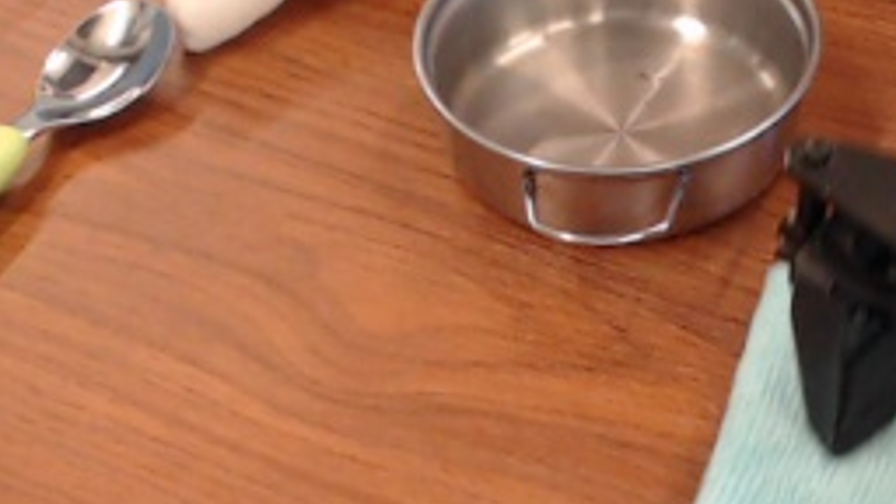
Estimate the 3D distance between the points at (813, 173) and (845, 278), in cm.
2.3
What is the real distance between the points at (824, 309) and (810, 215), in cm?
1.9
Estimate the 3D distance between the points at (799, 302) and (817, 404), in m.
0.032
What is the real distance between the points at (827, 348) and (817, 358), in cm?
0.3
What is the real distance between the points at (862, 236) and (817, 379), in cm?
3.3
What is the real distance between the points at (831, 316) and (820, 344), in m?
0.007
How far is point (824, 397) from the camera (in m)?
0.453
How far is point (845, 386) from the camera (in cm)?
45.9
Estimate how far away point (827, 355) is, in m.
0.441
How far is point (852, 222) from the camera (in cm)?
42.2
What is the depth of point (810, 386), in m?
0.443
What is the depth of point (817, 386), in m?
0.446
